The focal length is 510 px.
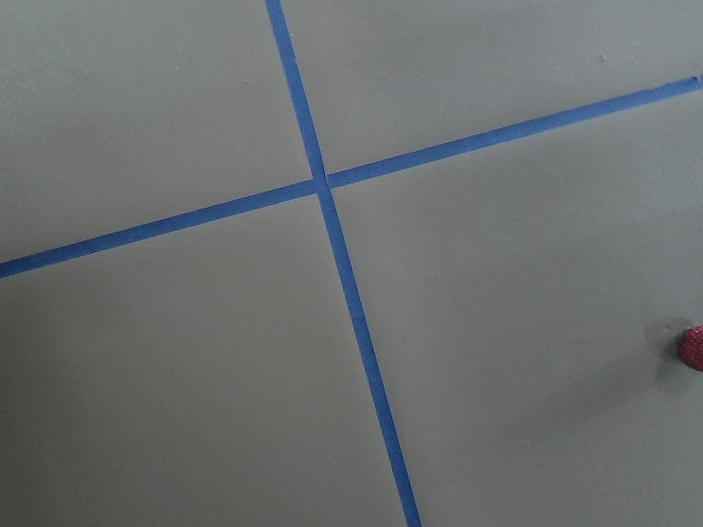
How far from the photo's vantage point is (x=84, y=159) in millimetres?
344

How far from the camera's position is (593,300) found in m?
0.352

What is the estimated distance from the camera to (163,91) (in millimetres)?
343

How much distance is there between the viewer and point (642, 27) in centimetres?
34.4

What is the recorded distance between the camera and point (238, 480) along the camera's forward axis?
0.354 m

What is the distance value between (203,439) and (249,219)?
156 millimetres

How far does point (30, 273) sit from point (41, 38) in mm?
158

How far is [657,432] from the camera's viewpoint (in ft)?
1.170

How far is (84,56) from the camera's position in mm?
341

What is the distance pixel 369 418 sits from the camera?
354mm

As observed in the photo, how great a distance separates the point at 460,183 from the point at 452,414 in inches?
6.26

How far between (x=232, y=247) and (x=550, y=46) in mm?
255

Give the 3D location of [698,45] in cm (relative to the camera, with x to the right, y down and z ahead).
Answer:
(23.5, -15.1, 34.5)

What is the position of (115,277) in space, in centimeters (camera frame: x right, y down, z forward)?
(-16.1, 0.7, 34.8)

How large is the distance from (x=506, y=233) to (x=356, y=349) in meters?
0.130

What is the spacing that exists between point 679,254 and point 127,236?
1.239 feet

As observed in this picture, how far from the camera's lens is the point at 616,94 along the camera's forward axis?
346 millimetres

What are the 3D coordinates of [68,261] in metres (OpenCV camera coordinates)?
(-0.193, -0.003, 0.347)
